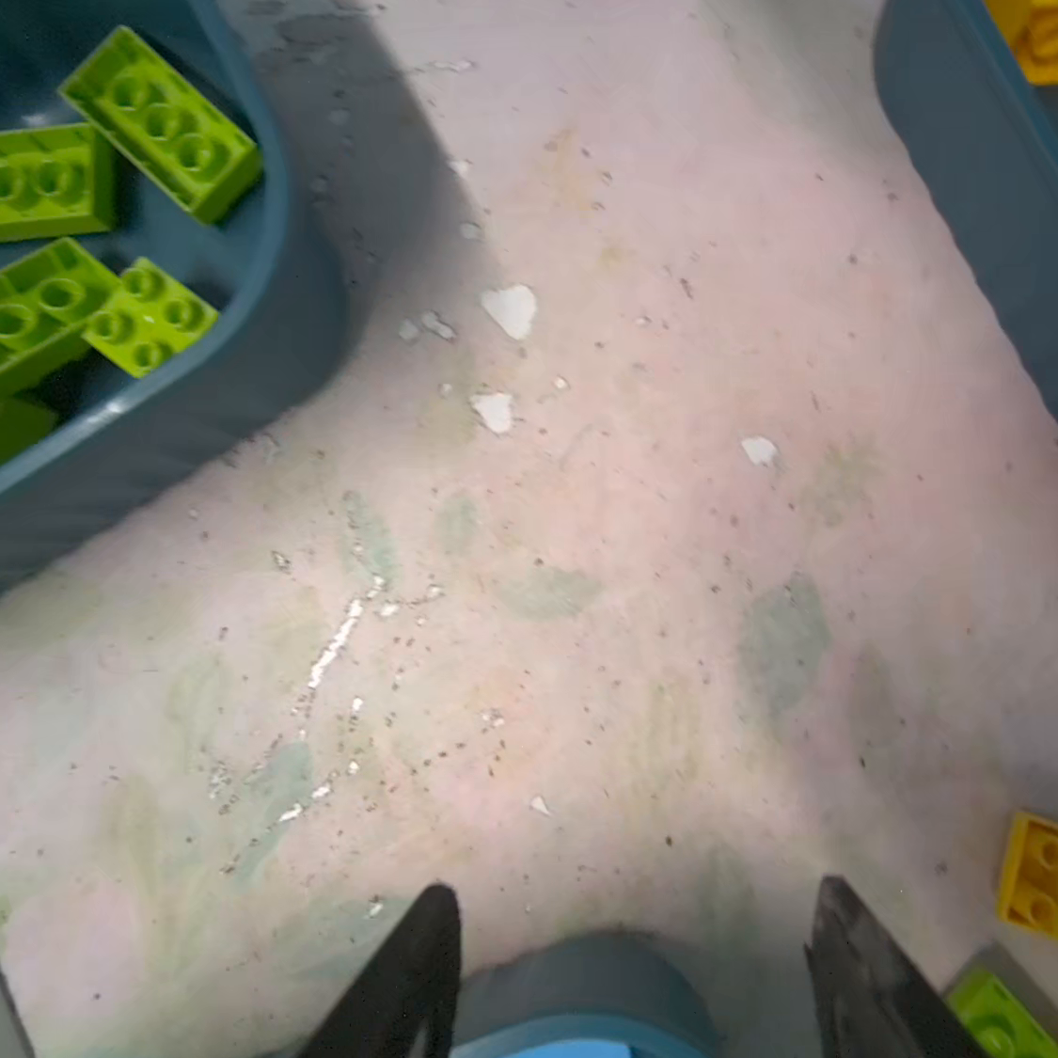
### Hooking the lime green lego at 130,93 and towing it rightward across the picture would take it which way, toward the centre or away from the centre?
toward the centre

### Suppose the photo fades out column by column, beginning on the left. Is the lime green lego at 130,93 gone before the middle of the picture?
yes

